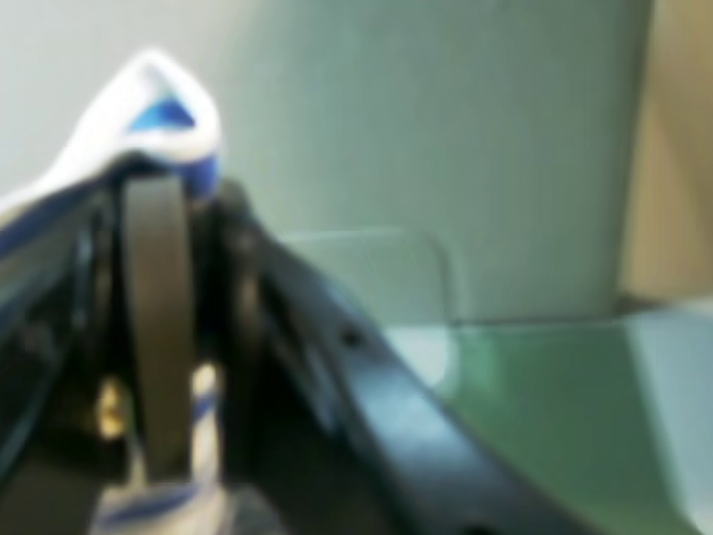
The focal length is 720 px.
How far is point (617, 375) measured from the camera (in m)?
0.50

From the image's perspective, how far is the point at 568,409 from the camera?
0.49 metres

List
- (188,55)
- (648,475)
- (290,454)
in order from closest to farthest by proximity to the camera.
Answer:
(290,454) < (188,55) < (648,475)

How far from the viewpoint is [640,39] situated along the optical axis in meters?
0.36

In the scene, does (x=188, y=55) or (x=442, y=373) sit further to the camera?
(x=442, y=373)

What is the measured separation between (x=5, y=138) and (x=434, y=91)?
0.828 ft

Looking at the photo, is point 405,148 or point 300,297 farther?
point 405,148

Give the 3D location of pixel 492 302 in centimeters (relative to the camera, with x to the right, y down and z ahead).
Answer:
(8.4, 2.3, 50.0)

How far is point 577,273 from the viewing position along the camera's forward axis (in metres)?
0.48

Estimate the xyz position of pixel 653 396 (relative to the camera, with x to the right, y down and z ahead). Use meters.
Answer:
(0.173, 0.079, 0.484)

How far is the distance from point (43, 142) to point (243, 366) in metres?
0.37

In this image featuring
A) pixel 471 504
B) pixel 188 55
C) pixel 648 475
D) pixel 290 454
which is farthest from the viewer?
pixel 648 475

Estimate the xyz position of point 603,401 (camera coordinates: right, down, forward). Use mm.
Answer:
(147, 84, 487)

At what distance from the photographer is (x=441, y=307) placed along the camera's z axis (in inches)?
19.90

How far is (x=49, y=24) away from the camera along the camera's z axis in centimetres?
35.6

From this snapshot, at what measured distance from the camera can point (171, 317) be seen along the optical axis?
0.09m

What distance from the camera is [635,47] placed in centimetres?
36.6

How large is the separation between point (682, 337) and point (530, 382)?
95 mm

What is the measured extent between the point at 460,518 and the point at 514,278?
432 mm

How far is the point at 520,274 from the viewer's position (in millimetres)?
479

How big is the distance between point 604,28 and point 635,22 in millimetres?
12

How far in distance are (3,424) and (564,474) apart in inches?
17.12

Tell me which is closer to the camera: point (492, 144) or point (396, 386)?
point (396, 386)
